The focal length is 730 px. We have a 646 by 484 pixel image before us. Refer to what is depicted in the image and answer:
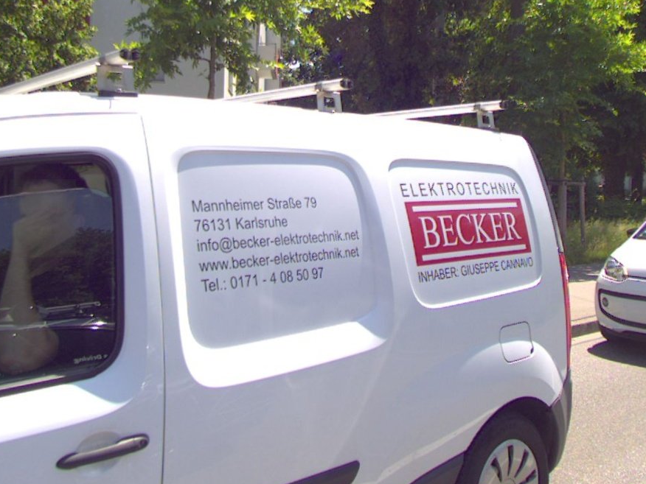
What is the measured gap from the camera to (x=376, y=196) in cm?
256

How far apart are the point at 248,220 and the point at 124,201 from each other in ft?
1.37

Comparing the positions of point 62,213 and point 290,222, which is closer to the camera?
point 62,213

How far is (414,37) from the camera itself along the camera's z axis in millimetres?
15766

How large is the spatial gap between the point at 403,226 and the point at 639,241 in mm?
5358

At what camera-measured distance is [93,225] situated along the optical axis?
1.98 metres

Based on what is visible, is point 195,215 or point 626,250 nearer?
point 195,215

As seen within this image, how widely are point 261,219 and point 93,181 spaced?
0.50 metres

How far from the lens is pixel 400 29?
16.1 m

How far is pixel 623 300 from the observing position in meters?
6.81

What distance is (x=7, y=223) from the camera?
1724 millimetres

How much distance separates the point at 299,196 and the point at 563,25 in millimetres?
11963

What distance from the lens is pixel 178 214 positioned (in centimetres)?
197

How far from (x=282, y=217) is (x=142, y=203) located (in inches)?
19.8

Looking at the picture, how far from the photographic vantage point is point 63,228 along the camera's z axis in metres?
2.00

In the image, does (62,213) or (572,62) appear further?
(572,62)

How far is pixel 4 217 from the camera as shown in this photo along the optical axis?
1703mm

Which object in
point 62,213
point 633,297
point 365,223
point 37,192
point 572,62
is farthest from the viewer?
point 572,62

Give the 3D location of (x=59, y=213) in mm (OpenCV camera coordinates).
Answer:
(-731, -77, 1991)

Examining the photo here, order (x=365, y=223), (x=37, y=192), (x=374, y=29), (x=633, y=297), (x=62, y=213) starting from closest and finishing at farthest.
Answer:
(x=37, y=192) → (x=62, y=213) → (x=365, y=223) → (x=633, y=297) → (x=374, y=29)

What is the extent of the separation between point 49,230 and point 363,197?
41.4 inches

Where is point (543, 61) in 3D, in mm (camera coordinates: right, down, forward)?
(3908, -3107, 12985)

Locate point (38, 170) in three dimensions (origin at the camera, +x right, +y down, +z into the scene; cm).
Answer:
(-80, -19, 201)
